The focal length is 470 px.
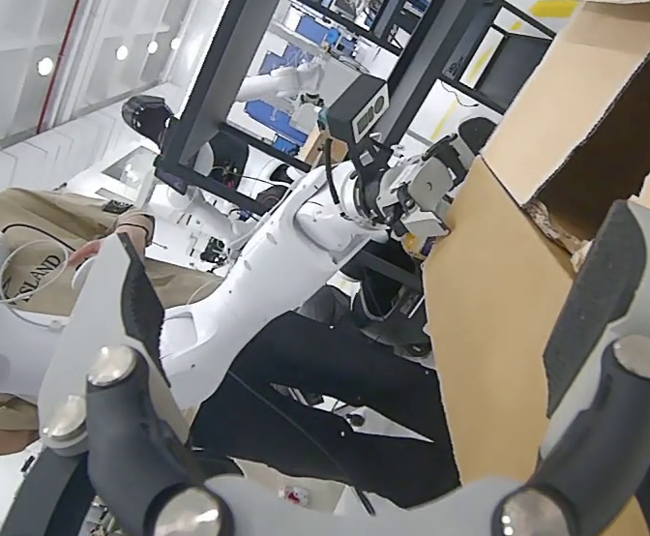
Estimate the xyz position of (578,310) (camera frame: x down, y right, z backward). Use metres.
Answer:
(0.009, 0.049, -0.088)

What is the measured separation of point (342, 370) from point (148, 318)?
3.072 ft

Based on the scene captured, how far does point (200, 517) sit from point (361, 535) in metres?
0.02

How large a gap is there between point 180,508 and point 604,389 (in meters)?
0.06

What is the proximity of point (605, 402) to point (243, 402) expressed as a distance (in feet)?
3.06

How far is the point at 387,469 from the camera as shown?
1.01 metres

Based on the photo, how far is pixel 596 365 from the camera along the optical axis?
73mm

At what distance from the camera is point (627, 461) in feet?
0.21

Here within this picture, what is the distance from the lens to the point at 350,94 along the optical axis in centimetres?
42.4

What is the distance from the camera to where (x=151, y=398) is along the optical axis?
0.09 m

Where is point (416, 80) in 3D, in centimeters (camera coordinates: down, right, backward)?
(-30.4, 14.7, -73.9)

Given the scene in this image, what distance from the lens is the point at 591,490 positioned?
62mm

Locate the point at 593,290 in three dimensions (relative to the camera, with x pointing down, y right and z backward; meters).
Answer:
(0.006, 0.051, -0.086)

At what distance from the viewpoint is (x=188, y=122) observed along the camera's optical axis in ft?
2.62

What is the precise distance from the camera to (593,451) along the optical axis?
65 millimetres

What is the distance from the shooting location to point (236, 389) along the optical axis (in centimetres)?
95.2
